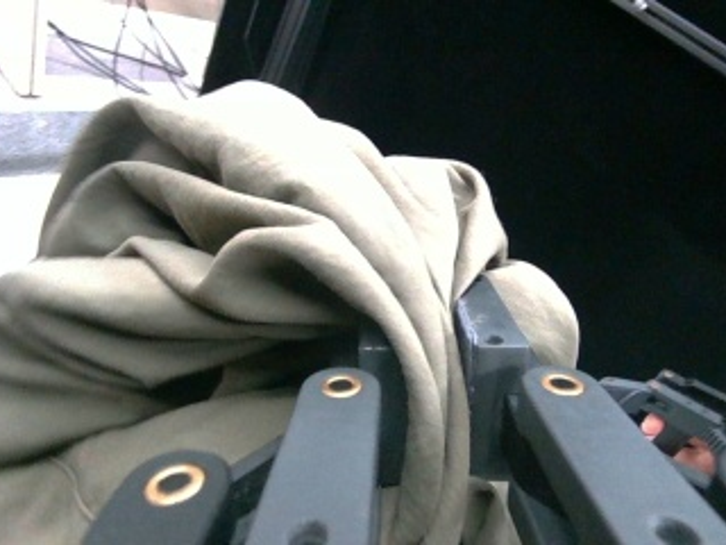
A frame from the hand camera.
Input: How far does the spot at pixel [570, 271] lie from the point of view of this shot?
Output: Somewhere near 118.1 centimetres.
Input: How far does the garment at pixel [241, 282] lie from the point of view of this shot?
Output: Somewhere near 9.1 centimetres.
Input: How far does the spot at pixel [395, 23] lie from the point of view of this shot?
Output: Somewhere near 126.8 centimetres.
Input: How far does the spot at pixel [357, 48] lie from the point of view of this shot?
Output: Somewhere near 135.1 centimetres.
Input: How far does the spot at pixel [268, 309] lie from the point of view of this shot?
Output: Somewhere near 9.2 centimetres.
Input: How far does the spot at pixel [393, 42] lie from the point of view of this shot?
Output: Somewhere near 128.4 centimetres.
